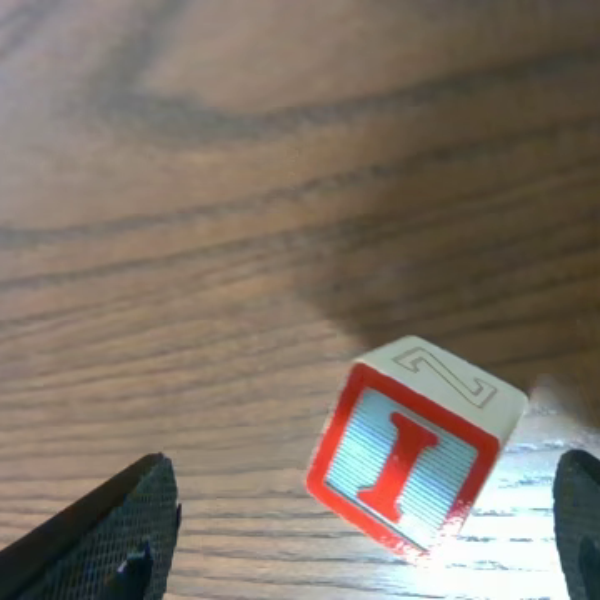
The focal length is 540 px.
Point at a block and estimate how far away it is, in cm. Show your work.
Pixel: (424, 417)
Opposite edges: (336, 405), (483, 485)
Span in the image = √((483 − 336)² + (485 − 405)²) = 167 px
Actual span ≈ 2.8 cm
Distance from the camera = focal length × actual span ÷ span in the image = 540 × 2.8 ÷ 167 = 9.1 cm
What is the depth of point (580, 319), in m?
0.108
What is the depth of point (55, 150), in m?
0.169
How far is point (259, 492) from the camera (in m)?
0.146
